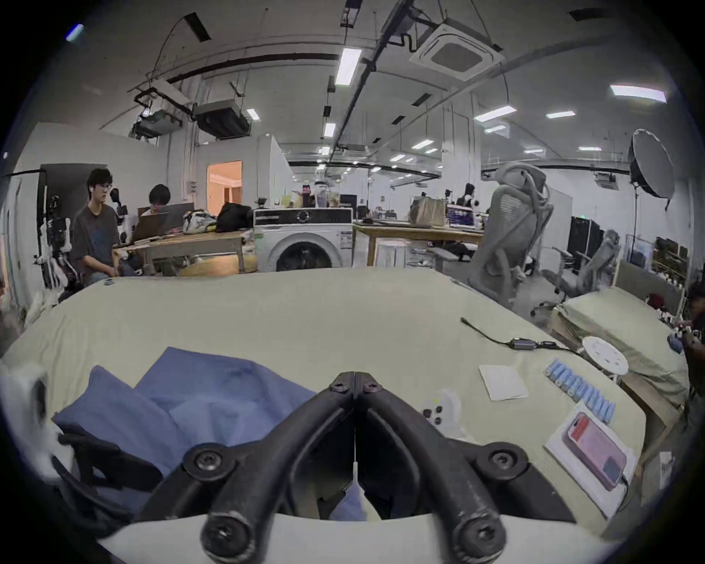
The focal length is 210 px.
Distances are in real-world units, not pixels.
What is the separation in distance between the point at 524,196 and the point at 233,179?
6.742 metres

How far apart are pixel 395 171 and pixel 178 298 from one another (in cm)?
795.1

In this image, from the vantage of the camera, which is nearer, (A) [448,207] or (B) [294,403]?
(B) [294,403]

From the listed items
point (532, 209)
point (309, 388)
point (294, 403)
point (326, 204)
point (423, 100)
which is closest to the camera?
point (294, 403)

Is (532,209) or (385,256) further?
(385,256)

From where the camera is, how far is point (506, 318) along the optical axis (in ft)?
1.676

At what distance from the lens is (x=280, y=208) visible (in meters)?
1.130

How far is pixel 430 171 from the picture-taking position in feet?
22.434

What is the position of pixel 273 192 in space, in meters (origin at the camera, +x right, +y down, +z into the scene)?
(-2.382, -2.685, 5.741)

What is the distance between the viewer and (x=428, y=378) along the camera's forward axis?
0.320 meters

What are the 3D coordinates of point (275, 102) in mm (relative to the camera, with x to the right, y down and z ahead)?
(-2541, -5902, 4980)

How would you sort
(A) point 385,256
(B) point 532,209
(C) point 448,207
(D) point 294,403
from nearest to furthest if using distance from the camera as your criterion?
(D) point 294,403
(B) point 532,209
(C) point 448,207
(A) point 385,256

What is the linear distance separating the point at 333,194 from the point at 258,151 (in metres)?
5.303

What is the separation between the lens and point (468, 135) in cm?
481.5

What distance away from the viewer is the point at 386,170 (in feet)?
23.287

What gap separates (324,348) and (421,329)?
22.8 centimetres

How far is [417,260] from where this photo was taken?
3.497 metres

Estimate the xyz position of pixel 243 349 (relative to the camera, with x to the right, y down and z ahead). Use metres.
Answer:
(-0.218, 0.136, 0.374)

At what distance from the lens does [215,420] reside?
21.0cm

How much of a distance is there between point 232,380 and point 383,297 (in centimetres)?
48.8

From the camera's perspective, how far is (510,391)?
26.2 centimetres

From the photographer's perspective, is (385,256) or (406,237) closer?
(406,237)

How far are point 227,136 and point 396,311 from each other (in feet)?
21.782
